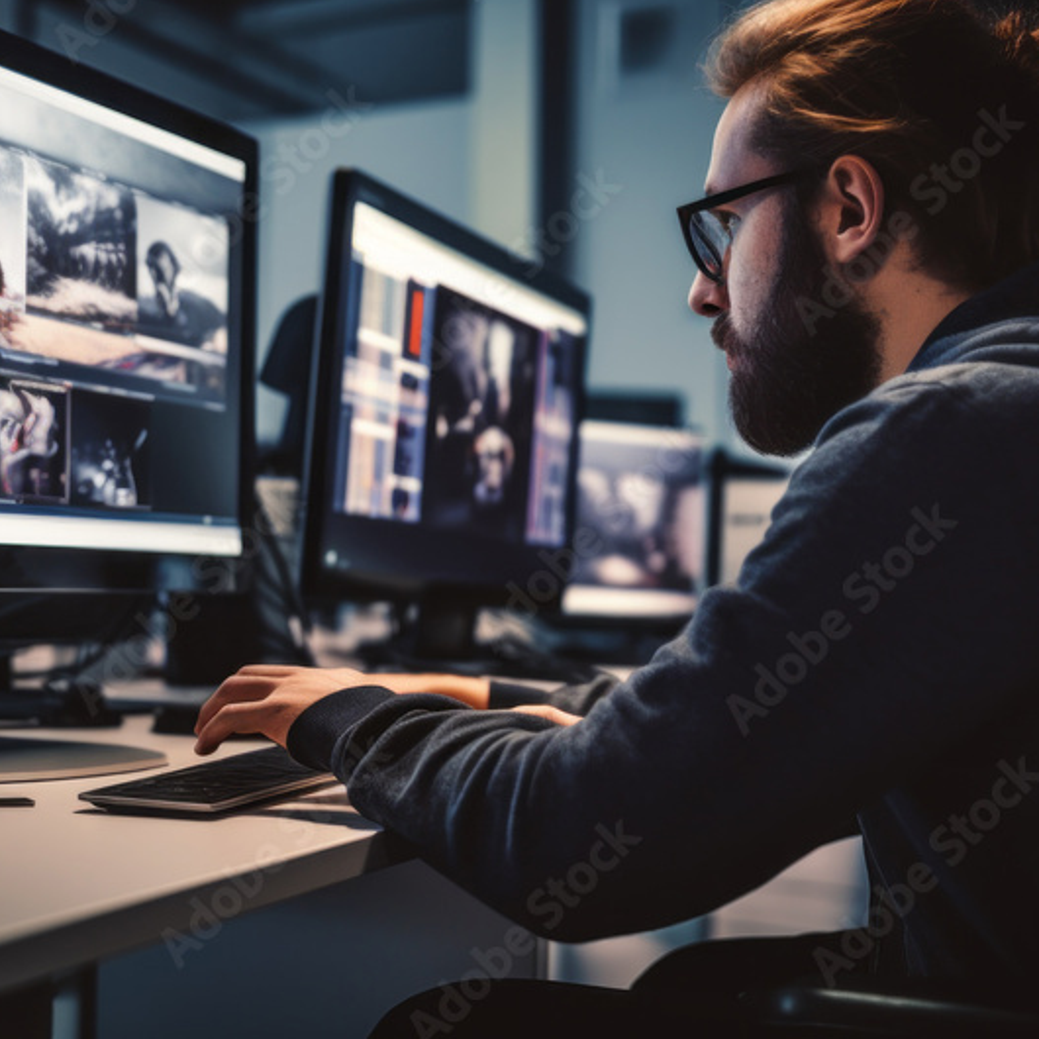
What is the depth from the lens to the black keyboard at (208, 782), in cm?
77.5
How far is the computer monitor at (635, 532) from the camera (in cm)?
239.6
